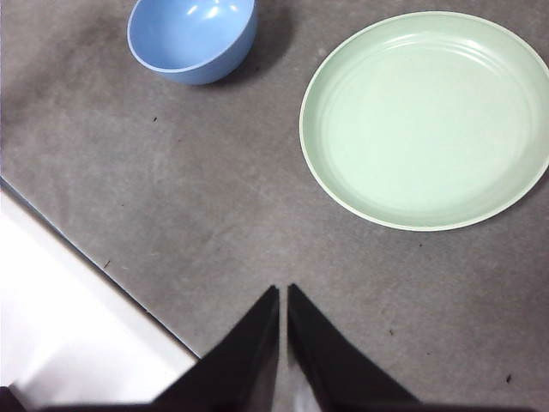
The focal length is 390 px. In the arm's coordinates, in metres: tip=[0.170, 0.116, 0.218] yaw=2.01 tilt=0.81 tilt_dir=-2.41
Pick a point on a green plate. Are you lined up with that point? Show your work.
Green plate: at (424, 119)
Spot straight below the gripper: (355, 339)
Error right in the image ≈ 0.073 m
Error up in the image ≈ 0.180 m
Image right, in the arm's axes = (cos(yaw), sin(yaw)) = (cos(2.01), sin(2.01)) = (-0.425, 0.905)
Image up, in the arm's axes = (-sin(yaw), cos(yaw)) = (-0.905, -0.425)
Move = error right × image right + error up × image up = 0.073 × (-0.425, 0.905) + 0.180 × (-0.905, -0.425) = (-0.194, -0.010) m
New position = tip + move = (0.170, 0.116) + (-0.194, -0.010) = (-0.024, 0.106) m
Length of the move = √((-0.194)² + (-0.010)²) = 0.194 m
Lined up (within 0.02 m)? 0.194 ≥ 0.02, so no
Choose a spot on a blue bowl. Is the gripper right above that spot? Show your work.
Blue bowl: at (193, 42)
Spot straight below the gripper: (355, 339)
Error right in the image ≈ -0.153 m
Error up in the image ≈ 0.309 m
Image right, in the arm's axes = (cos(yaw), sin(yaw)) = (cos(2.01), sin(2.01)) = (-0.425, 0.905)
Image up, in the arm's axes = (-sin(yaw), cos(yaw)) = (-0.905, -0.425)
Move = error right × image right + error up × image up = -0.153 × (-0.425, 0.905) + 0.309 × (-0.905, -0.425) = (-0.215, -0.270) m
New position = tip + move = (0.170, 0.116) + (-0.215, -0.270) = (-0.045, -0.154) m
Length of the move = √((-0.215)² + (-0.270)²) = 0.345 m
Lined up (within 0.02 m)? 0.345 ≥ 0.02, so no
